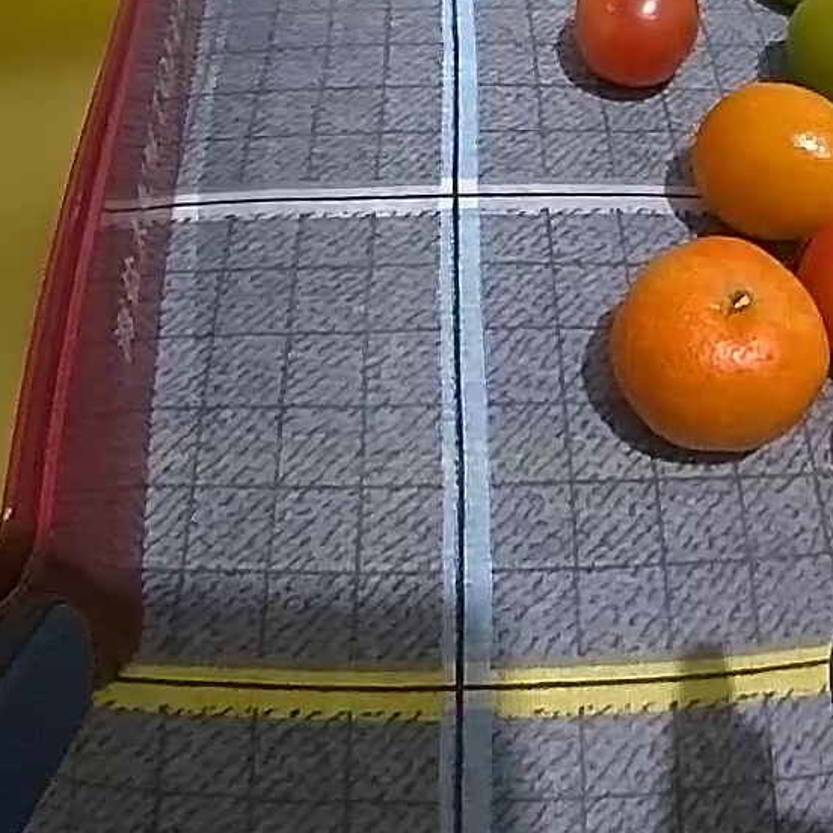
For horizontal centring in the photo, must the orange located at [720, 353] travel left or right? left
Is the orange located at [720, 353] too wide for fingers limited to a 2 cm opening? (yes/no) yes
